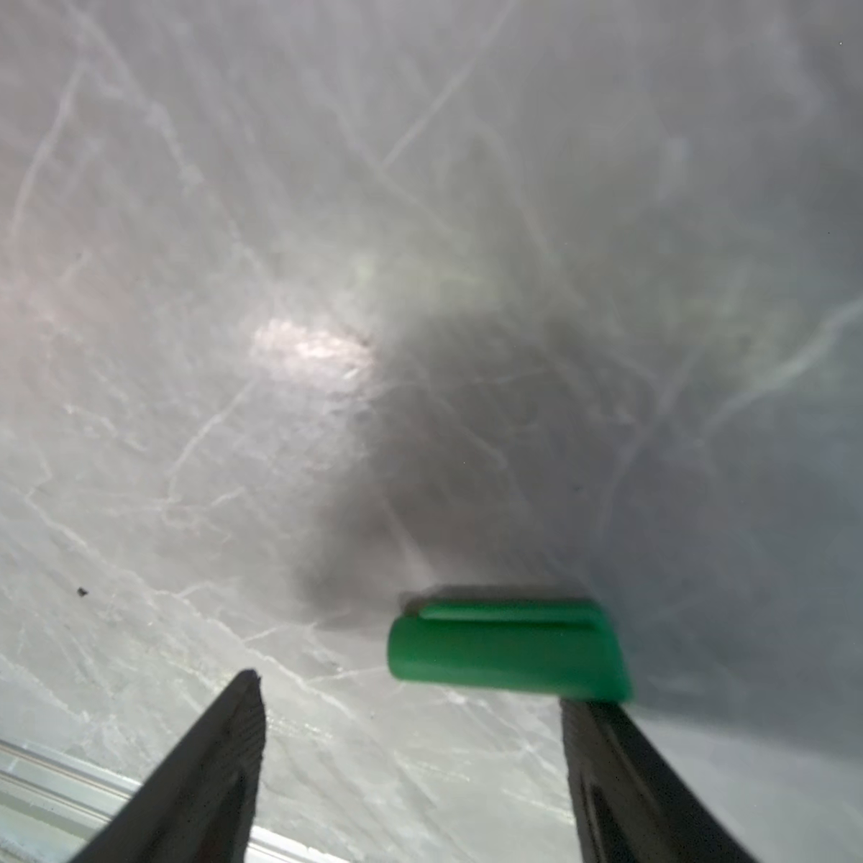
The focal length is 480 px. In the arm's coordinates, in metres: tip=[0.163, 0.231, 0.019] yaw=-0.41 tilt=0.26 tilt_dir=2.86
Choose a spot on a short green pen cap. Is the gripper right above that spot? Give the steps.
Short green pen cap: pixel (508, 649)
Spot straight below the gripper: (418, 689)
Error right in the image ≈ 0.016 m
Error up in the image ≈ 0.013 m
Image right, in the arm's axes = (cos(yaw), sin(yaw)) = (cos(-0.41), sin(-0.41)) = (0.917, -0.399)
Image up, in the arm's axes = (-sin(yaw), cos(yaw)) = (0.399, 0.917)
Move = error right * image right + error up * image up = 0.016 * (0.917, -0.399) + 0.013 * (0.399, 0.917) = (0.020, 0.006) m
New position = tip + move = (0.163, 0.231) + (0.020, 0.006) = (0.183, 0.237) m
Length of the move = sqrt(0.020^2 + 0.006^2) = 0.021 m
Lined up (within 0.02 m)? 0.021 >= 0.02, so no
